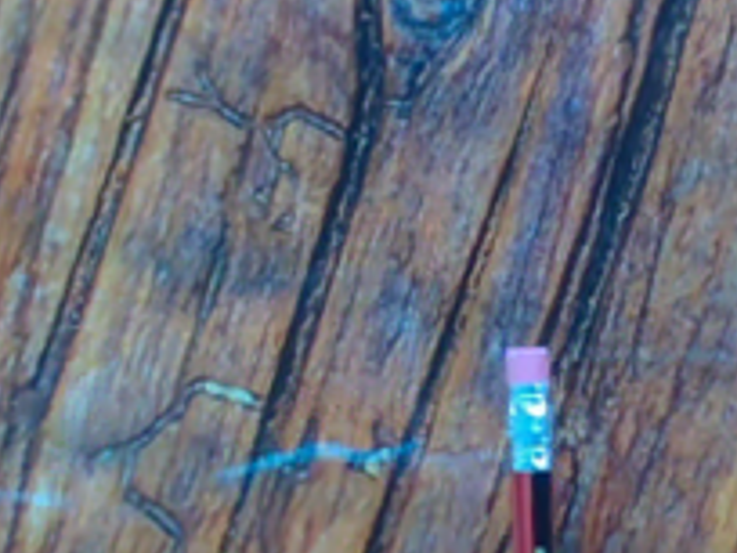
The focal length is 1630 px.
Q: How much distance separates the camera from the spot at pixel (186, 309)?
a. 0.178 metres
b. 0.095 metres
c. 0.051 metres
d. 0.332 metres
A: d. 0.332 metres
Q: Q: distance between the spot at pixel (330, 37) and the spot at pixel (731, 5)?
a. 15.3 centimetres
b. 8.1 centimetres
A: b. 8.1 centimetres
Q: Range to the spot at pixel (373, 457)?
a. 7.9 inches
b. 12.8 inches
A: b. 12.8 inches
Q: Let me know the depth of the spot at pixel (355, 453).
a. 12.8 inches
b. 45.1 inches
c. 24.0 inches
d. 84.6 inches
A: a. 12.8 inches
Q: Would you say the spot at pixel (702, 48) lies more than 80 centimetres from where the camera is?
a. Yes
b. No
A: b. No
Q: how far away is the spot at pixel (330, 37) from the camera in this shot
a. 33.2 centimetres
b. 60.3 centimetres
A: a. 33.2 centimetres
